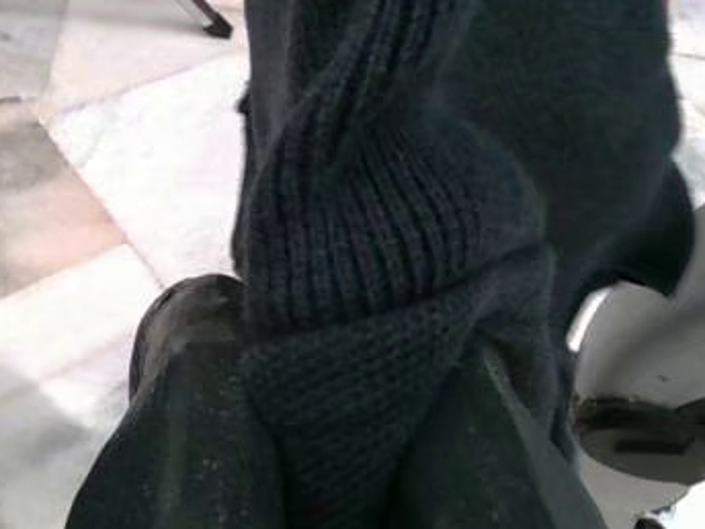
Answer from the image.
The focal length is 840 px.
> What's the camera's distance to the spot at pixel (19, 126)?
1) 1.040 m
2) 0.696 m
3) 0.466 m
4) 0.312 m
1)
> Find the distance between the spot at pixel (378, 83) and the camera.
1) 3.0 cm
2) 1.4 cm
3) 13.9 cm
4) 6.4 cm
4)
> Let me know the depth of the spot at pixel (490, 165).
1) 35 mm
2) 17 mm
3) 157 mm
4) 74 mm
4)
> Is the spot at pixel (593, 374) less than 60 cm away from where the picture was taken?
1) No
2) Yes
2)
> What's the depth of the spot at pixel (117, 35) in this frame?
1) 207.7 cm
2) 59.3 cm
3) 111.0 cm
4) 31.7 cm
3)
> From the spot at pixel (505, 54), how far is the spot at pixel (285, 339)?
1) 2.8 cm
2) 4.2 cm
2)
